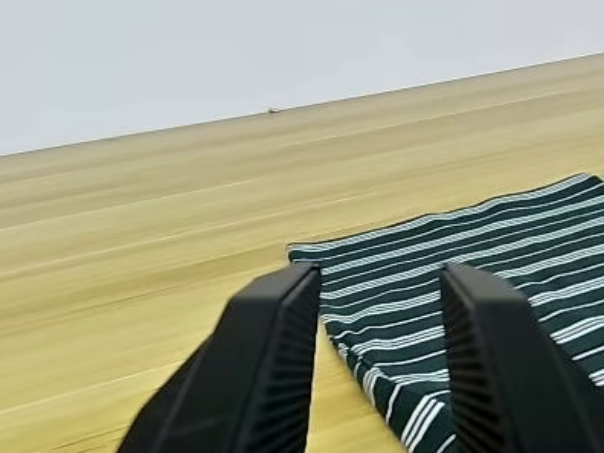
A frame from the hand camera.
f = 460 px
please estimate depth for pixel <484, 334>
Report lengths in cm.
6.5 cm
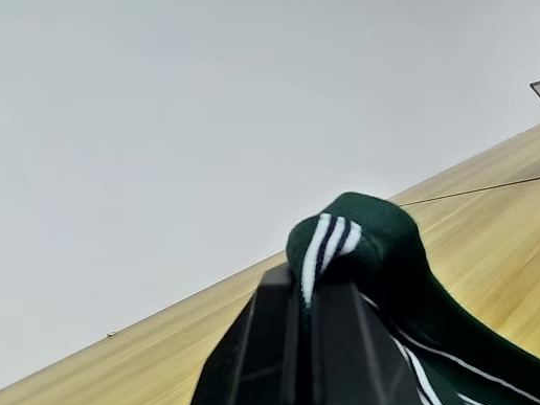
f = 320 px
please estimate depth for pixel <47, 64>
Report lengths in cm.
70.1 cm
